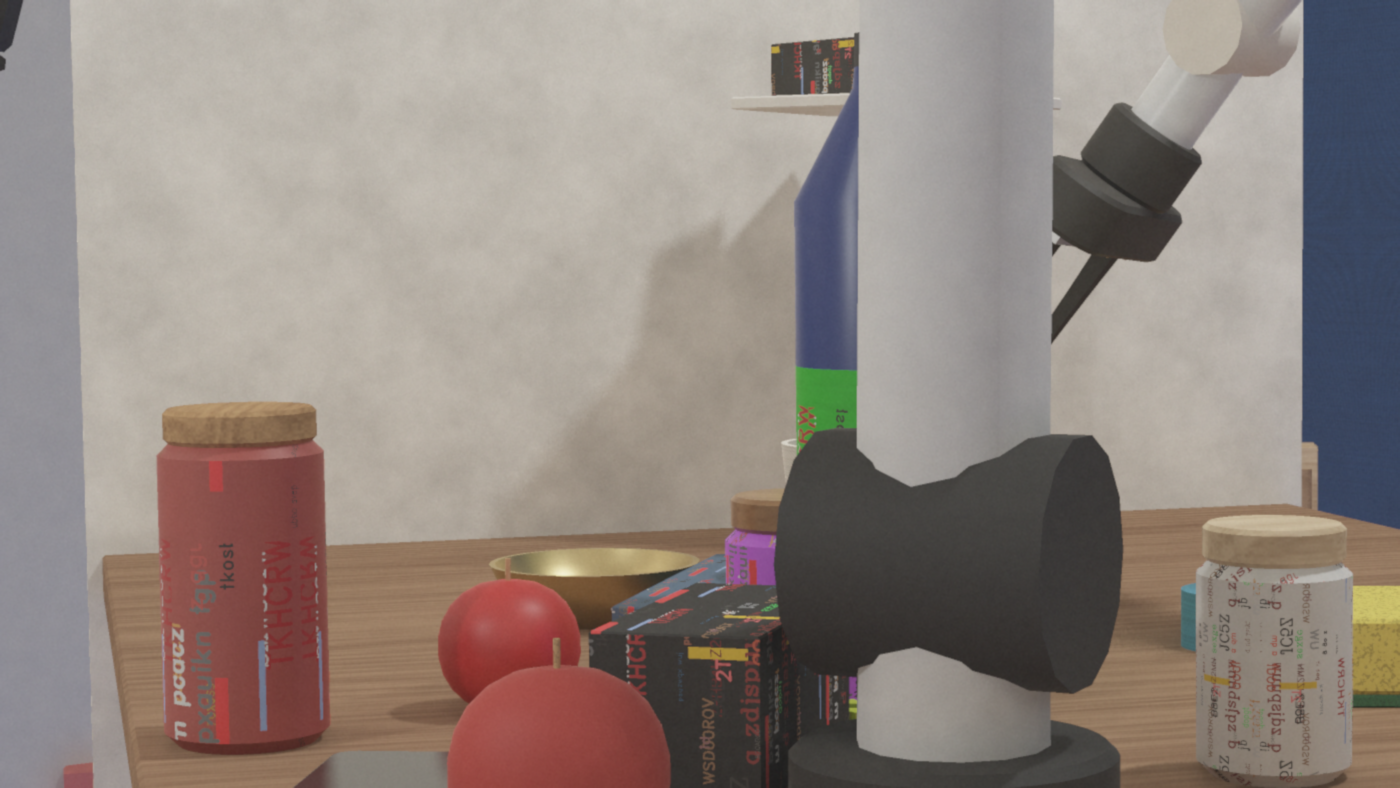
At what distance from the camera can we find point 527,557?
1.504m

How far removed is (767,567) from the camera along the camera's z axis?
1134 millimetres

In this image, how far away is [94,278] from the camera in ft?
5.817

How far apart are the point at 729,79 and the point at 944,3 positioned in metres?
0.965

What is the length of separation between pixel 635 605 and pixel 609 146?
633 millimetres

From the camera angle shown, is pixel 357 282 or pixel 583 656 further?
pixel 357 282

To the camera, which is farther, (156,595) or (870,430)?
(156,595)

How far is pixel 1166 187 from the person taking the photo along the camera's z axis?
1.520m

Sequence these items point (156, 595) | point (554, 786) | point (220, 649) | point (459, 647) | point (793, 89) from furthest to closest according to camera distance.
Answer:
point (793, 89), point (156, 595), point (459, 647), point (220, 649), point (554, 786)

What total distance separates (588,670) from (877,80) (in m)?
0.231

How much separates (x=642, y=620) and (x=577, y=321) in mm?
865

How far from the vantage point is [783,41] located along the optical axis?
6.160 ft

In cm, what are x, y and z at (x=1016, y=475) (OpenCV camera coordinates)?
(10.9, 2.8, 90.7)

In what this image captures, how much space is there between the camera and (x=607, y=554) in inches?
59.88

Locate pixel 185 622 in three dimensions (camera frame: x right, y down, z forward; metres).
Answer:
(-0.219, 0.097, 1.117)

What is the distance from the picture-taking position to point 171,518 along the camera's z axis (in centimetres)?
111.9

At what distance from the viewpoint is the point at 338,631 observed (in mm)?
1448
